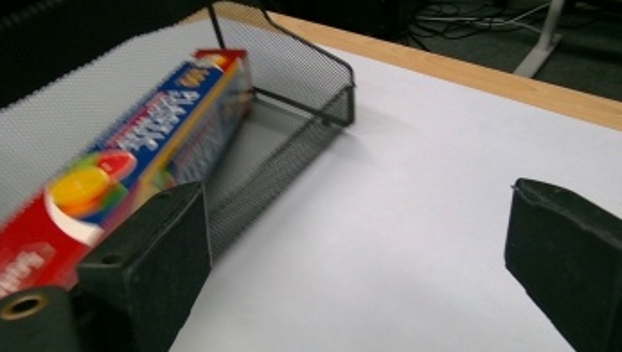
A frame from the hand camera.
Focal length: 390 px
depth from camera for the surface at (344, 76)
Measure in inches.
~13.6 in
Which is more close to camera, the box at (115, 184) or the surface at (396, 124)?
the box at (115, 184)
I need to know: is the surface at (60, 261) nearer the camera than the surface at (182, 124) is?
yes
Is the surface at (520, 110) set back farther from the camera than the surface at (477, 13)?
no
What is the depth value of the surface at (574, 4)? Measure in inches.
~69.7 in
